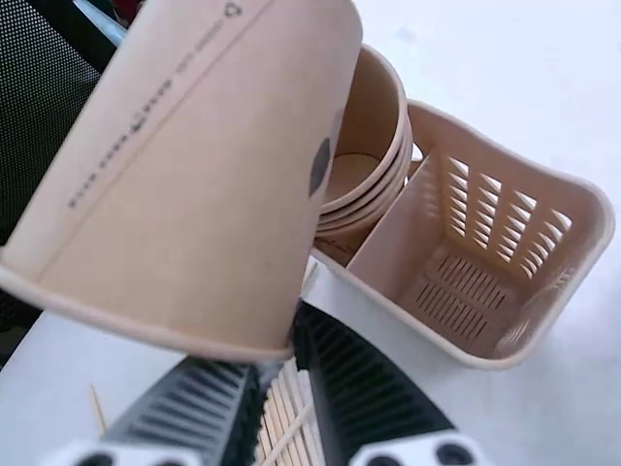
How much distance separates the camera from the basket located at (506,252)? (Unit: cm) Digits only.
25.4

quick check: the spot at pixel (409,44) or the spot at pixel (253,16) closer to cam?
spot at pixel (253,16)

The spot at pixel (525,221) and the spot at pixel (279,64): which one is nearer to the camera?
spot at pixel (279,64)

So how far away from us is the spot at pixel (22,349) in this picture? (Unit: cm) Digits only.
38.2

